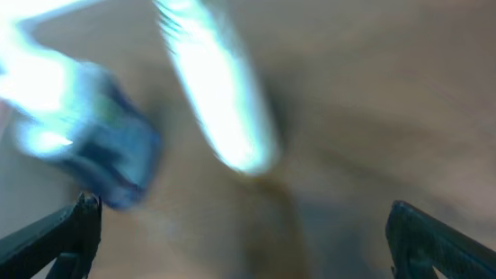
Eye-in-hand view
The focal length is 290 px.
### What lateral and vertical jog brings the TCP onto the line toward the white tube near 208,53 (inches)? Digits only. Use signs: + is right and down.
(-0.8, -1.4)

